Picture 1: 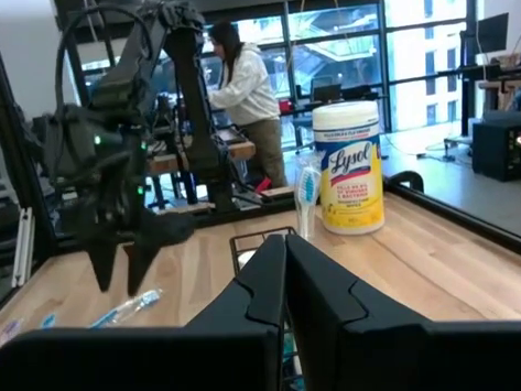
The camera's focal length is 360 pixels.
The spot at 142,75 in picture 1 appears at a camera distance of 1.4 feet.
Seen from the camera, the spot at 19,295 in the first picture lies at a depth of 1.9 feet.
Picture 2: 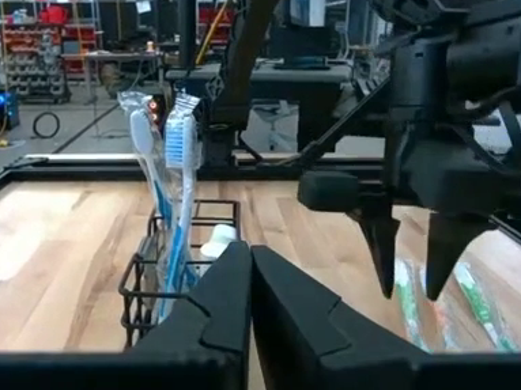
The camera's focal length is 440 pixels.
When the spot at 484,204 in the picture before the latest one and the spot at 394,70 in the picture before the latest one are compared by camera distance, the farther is the spot at 394,70 in the picture before the latest one.
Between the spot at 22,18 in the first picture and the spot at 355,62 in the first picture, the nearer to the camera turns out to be the spot at 22,18 in the first picture.
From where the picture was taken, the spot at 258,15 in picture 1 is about 14.8 feet away.
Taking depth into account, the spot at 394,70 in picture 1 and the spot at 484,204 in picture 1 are 9.5 feet apart.
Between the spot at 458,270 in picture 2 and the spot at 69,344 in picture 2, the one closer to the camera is the spot at 69,344 in picture 2.
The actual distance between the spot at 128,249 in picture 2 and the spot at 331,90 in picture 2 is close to 2.5 feet.
